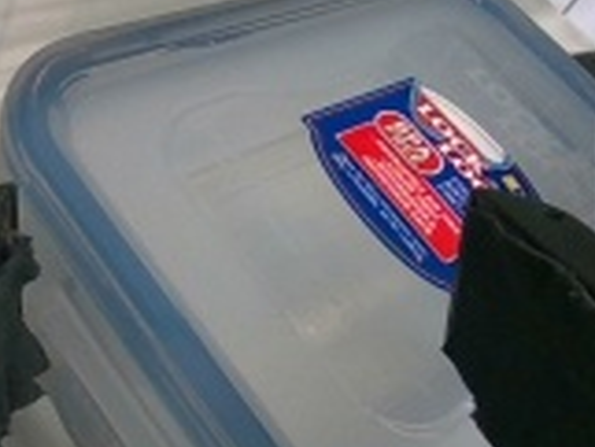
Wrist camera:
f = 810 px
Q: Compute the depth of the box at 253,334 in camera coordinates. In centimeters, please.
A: 9.1 cm
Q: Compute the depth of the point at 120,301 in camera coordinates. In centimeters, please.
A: 8.4 cm
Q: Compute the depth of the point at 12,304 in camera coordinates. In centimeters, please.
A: 8.5 cm
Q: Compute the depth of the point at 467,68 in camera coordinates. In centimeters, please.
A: 15.2 cm
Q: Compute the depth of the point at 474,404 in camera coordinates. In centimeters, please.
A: 10.0 cm
